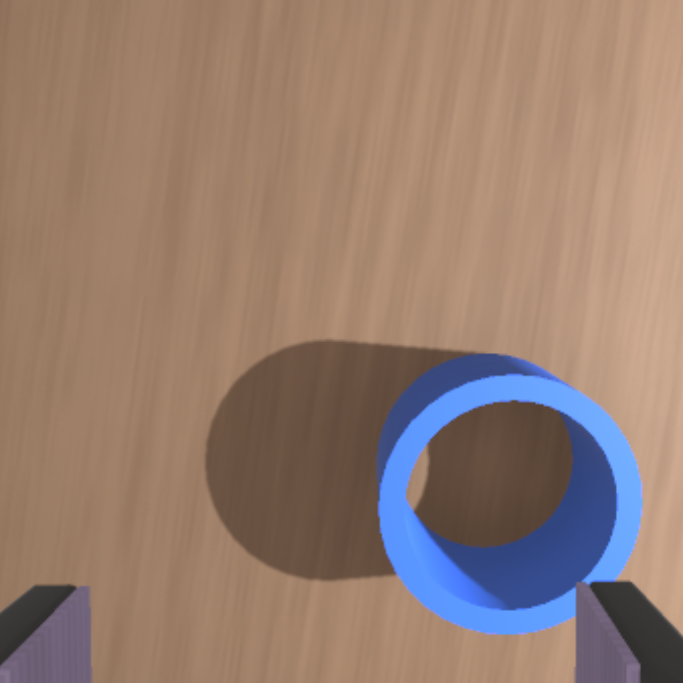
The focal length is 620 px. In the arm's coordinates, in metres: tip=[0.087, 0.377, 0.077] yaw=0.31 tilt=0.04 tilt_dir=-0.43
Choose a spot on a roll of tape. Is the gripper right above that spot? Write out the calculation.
Roll of tape: at (538, 558)
Spot straight below the gripper: (352, 429)
Offset right in the image: about 0.076 m
Offset up in the image: about -0.048 m
Image right, in the arm's axes = (cos(yaw), sin(yaw)) = (cos(0.31), sin(0.31)) = (0.952, 0.305)
Image up, in the arm's axes = (-sin(yaw), cos(yaw)) = (-0.305, 0.952)
Move = offset right * image right + offset up * image up = 0.076 * (0.952, 0.305) + (-0.048) * (-0.305, 0.952) = (0.087, -0.023) m
Target = tip + move = (0.087, 0.377) + (0.087, -0.023) = (0.174, 0.354) m
Distance to move = sqrt(0.087^2 + (-0.023)^2) = 0.090 m
Lined up (within 0.02 m)? 0.090 >= 0.02, so no
